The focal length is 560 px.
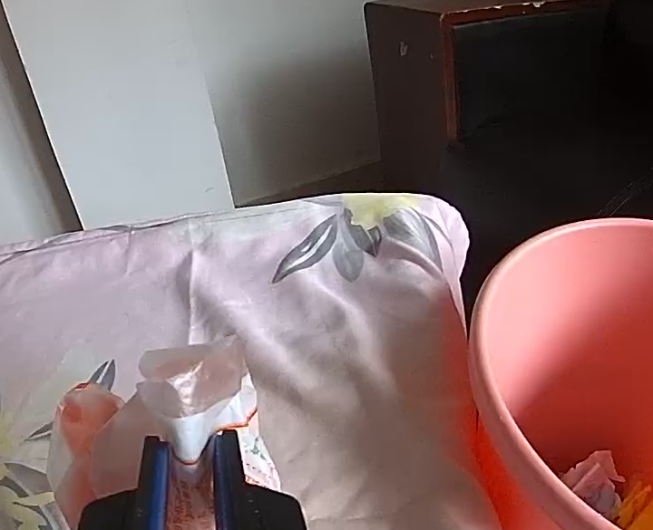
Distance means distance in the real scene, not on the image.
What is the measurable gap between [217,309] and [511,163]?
21.35 inches

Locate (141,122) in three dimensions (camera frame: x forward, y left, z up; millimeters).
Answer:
(854, 292, 236)

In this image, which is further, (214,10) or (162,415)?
(214,10)

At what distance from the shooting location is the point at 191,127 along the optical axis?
0.901 metres

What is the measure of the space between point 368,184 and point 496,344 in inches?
44.92

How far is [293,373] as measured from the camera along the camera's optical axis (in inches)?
10.64

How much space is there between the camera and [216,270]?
1.136 ft

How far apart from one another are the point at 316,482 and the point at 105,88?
762 mm

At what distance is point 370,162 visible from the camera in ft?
4.610

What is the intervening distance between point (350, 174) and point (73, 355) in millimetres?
1133

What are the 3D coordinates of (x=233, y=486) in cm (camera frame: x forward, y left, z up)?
(9.4, 1.6, -4.0)

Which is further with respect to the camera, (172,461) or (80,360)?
(80,360)

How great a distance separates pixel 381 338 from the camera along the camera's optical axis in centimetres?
28.0

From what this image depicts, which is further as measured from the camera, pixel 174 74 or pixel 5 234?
pixel 5 234

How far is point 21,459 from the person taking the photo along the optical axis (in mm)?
236

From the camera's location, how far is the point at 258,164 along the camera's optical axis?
49.61 inches

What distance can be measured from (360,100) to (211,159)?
1.665 ft

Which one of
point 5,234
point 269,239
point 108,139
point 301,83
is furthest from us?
point 301,83

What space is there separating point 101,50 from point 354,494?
0.779 metres

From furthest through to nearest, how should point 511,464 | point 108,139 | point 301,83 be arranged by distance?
point 301,83 > point 108,139 > point 511,464

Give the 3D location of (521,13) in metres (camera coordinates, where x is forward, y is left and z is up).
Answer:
(0.765, -0.320, 0.381)

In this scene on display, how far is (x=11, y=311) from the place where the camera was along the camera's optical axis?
337 mm

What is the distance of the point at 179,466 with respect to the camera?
0.358 feet
